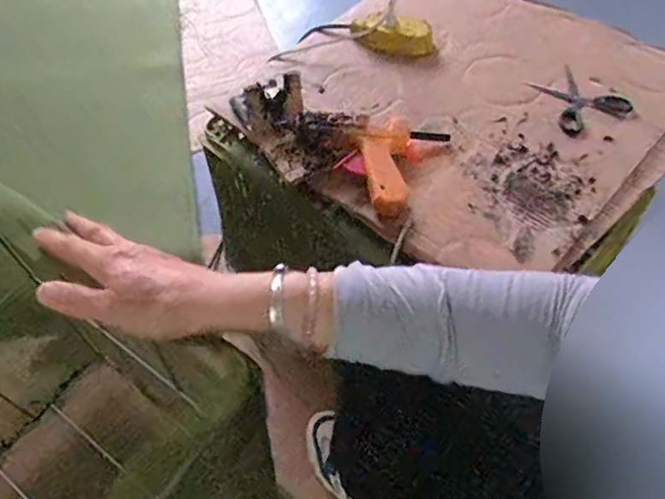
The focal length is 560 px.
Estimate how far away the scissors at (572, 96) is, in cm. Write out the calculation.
Opposite edges: (524, 83), (633, 110)
Actual span parallel to the image plane ≈ 16.4 cm
Span in the image = √((633 − 524)² + (110 − 83)²) = 112 px
Depth = focal length × actual span / span in the image = 560 × 16.4 / 112 = 82.0 cm
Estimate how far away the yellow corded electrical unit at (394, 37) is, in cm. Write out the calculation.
Opposite edges: (351, 31), (434, 39)
Actual span parallel to the image plane ≈ 13.4 cm
Span in the image = √((434 − 351)² + (39 − 31)²) = 83 px
Depth = focal length × actual span / span in the image = 560 × 13.4 / 83 = 90.4 cm
